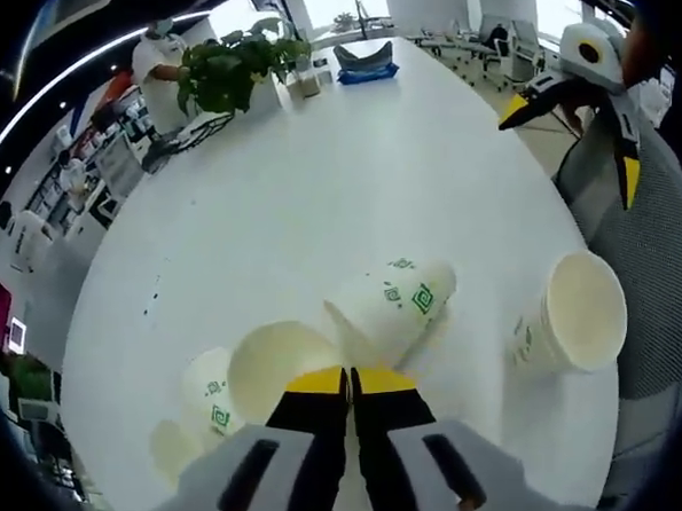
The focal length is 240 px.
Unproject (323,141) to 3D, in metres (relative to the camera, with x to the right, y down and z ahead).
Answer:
(-0.032, -0.204, 0.401)

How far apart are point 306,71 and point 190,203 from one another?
47.7 centimetres

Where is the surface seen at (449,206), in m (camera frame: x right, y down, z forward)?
(0.125, -0.056, 0.255)

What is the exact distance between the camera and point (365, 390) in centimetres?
8.1

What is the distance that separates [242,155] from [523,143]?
548 millimetres

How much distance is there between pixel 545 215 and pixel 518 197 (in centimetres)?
4.2

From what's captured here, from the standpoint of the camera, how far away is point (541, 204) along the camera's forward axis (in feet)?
0.727

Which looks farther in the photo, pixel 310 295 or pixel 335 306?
pixel 310 295

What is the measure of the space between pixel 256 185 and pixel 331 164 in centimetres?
13.2

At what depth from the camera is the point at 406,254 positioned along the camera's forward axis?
0.776ft

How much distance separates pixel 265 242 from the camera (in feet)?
0.973

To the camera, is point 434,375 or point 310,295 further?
point 310,295

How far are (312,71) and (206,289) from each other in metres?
0.640

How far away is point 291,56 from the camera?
47.7cm

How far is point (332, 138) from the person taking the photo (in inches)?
15.77

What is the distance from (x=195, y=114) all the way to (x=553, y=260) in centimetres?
149.3

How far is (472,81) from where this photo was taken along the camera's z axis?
7.058ft

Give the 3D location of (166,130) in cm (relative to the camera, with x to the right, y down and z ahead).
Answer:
(-103.6, -73.4, 101.5)

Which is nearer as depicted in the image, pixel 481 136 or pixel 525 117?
pixel 525 117

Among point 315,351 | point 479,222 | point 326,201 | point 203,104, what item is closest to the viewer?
point 315,351

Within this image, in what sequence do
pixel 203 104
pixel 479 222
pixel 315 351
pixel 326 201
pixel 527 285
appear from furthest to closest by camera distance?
pixel 203 104
pixel 326 201
pixel 479 222
pixel 527 285
pixel 315 351

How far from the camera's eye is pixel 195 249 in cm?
33.3

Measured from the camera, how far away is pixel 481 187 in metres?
0.259
